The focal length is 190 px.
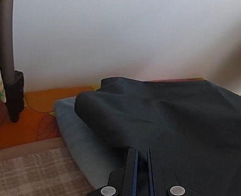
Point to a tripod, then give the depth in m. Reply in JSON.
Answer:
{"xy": [8, 24], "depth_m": 0.118}

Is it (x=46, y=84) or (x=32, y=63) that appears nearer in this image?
(x=32, y=63)

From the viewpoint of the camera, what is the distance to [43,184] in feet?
0.572

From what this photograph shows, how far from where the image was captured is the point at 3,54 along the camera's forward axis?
0.130 meters

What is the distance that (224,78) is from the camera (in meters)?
0.488

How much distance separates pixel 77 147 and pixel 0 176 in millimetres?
96

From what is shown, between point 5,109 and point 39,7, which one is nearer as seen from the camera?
point 39,7

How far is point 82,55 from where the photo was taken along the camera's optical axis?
0.232m

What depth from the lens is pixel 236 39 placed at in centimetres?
36.0

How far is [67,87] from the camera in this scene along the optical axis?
0.898ft

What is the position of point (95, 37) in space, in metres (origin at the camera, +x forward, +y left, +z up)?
(0.219, 0.031, 0.073)

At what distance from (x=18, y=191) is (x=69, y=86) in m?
0.162

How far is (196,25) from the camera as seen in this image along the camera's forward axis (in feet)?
0.914

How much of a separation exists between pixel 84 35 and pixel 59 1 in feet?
0.184

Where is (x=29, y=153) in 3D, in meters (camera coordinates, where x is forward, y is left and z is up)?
(0.192, 0.106, -0.061)

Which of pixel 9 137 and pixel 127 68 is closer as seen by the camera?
pixel 9 137

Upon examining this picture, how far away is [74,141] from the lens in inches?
7.95

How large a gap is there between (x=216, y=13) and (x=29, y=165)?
35.8cm
